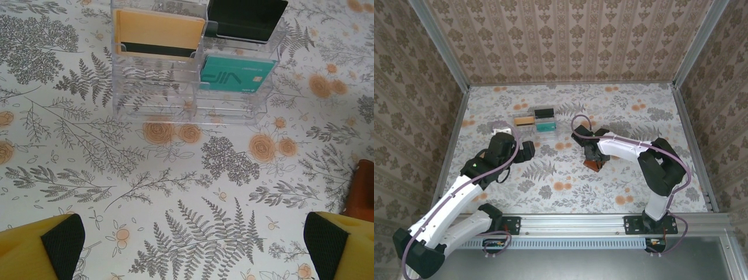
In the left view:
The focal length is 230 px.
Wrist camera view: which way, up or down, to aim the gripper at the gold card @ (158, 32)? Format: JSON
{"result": "up"}
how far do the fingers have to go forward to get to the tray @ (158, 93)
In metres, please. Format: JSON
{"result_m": 0.24}
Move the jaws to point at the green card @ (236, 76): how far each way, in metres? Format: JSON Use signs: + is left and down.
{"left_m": -0.06, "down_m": -0.02}
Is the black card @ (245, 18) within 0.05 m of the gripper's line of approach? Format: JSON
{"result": false}
